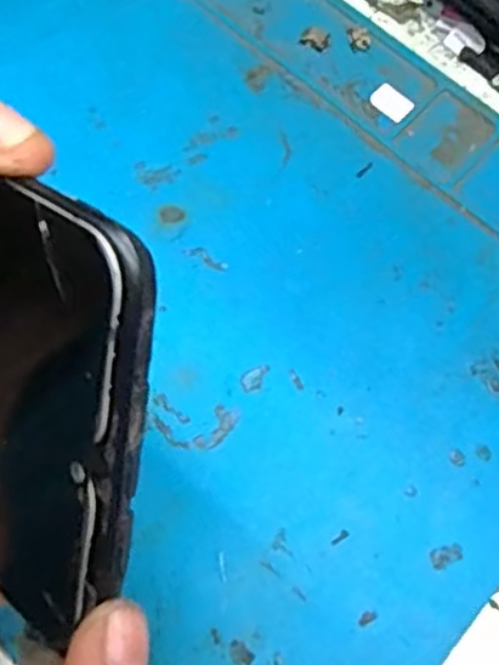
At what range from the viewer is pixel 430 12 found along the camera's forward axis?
0.25m

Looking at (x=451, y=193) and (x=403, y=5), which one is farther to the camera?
(x=403, y=5)

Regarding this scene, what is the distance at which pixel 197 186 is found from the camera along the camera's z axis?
226mm

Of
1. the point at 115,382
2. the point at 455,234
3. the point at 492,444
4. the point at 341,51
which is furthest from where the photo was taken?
the point at 341,51

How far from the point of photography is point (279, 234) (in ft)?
0.72

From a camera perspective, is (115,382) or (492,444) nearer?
(115,382)

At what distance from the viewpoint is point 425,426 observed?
200 millimetres

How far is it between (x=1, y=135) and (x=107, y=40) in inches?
5.95

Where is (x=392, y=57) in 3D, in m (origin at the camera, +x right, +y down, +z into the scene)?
(0.046, -0.088, 0.239)

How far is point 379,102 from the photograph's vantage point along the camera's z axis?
233 mm

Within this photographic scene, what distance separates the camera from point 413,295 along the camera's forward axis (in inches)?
8.32

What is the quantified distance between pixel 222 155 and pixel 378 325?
70 millimetres

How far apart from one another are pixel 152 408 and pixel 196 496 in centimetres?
2.6

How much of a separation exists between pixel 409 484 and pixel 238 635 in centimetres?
5.5

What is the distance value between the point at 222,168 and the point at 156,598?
120 millimetres

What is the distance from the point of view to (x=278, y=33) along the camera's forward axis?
0.24 metres

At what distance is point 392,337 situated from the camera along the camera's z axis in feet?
0.68

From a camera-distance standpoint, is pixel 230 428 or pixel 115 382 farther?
pixel 230 428

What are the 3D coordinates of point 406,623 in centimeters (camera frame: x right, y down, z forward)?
(3.8, 7.0, 18.4)

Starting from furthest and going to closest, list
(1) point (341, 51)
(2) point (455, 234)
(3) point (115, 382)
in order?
(1) point (341, 51)
(2) point (455, 234)
(3) point (115, 382)

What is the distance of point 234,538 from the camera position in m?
0.19

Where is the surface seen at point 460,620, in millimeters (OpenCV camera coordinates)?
(52, 70, 185)

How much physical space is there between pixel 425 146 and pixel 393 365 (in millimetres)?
71
